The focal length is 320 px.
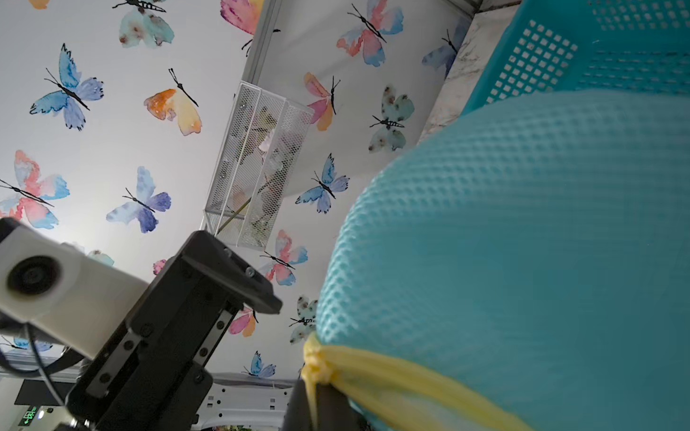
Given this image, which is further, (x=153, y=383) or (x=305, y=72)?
(x=305, y=72)

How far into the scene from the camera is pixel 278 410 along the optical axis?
0.535 m

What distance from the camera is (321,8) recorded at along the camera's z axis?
63.8 centimetres

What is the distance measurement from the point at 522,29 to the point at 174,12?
0.573m

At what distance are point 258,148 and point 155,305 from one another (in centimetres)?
48.2

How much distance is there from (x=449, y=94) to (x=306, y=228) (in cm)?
42.7

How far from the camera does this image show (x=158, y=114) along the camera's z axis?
613 mm

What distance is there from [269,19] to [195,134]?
0.261 m

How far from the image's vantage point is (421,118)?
0.797 m

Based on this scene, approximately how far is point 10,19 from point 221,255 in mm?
687

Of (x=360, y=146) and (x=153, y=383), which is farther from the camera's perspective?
(x=360, y=146)

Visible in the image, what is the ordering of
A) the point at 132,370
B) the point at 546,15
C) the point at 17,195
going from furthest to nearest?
the point at 17,195 > the point at 546,15 > the point at 132,370

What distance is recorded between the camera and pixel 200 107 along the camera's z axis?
2.079 ft

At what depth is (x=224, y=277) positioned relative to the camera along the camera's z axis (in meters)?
0.172

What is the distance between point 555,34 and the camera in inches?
17.65

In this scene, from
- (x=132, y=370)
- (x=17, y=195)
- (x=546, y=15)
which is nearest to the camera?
(x=132, y=370)

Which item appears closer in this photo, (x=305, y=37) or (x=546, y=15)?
(x=546, y=15)

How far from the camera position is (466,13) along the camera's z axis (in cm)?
72.2

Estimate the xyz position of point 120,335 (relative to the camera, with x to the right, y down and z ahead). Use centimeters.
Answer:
(-12.4, 6.2, 16.0)

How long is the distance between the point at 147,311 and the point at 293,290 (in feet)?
2.340

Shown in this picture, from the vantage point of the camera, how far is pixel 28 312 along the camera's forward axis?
4.89 inches

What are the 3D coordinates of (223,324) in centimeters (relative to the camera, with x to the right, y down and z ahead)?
(-8.0, 6.7, 20.0)

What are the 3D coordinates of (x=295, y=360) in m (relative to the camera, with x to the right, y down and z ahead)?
(-0.152, 0.406, 0.933)
